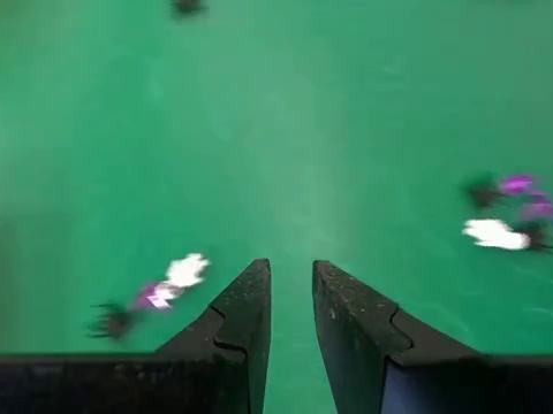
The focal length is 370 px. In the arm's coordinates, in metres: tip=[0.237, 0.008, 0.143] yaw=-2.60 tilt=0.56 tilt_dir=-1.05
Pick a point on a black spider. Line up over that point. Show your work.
Black spider: pixel (113, 323)
Where the gripper would land: (272, 285)
Gap right in the picture ≈ -0.107 m
Gap up in the picture ≈ -0.025 m
Picture right, in the arm's axes = (cos(yaw), sin(yaw)) = (cos(-2.60), sin(-2.60)) = (-0.857, -0.516)
Picture up, in the arm's axes = (-sin(yaw), cos(yaw)) = (0.516, -0.857)
Move = gap right × picture right + gap up × picture up = -0.107 × (-0.857, -0.516) + (-0.025) × (0.516, -0.857) = (0.079, 0.077) m
New position = tip + move = (0.237, 0.008) + (0.079, 0.077) = (0.316, 0.085) m
Length of the move = √(0.079² + 0.077²) = 0.110 m
Already lined up (within 0.02 m)? 0.110 ≥ 0.02, so no
